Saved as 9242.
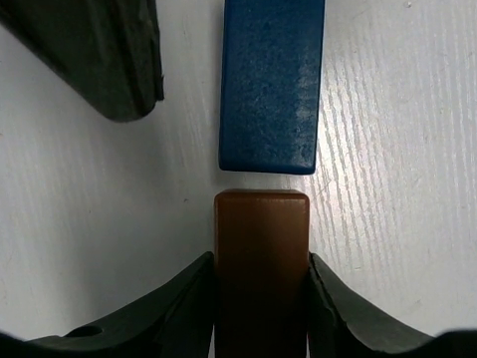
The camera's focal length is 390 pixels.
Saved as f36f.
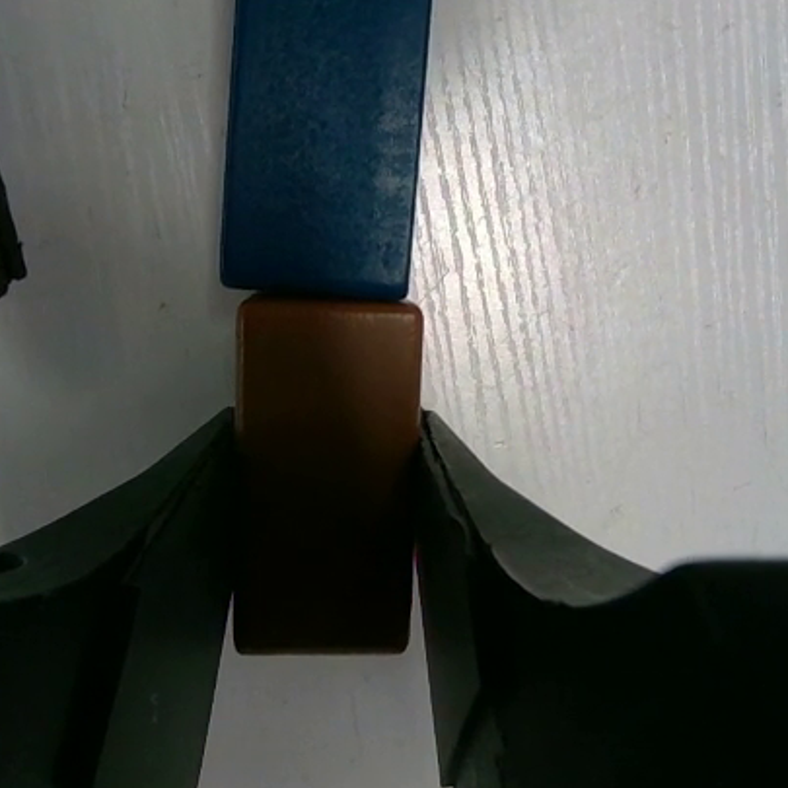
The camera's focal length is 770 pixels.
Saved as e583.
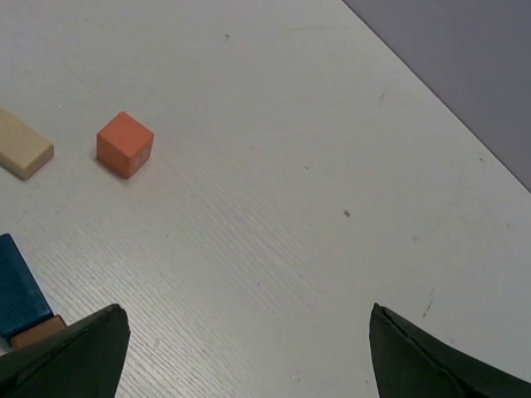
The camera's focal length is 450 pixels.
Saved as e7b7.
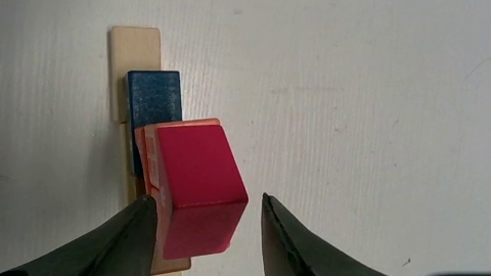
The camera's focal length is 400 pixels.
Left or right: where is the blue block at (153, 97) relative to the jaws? Left
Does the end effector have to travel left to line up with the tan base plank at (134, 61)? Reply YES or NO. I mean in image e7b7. YES
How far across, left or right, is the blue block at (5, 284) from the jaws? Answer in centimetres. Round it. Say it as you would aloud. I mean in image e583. Left: fifteen centimetres
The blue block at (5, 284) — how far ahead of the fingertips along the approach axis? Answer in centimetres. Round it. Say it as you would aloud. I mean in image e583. Eight centimetres
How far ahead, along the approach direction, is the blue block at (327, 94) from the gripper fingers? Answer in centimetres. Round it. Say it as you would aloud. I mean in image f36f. Two centimetres
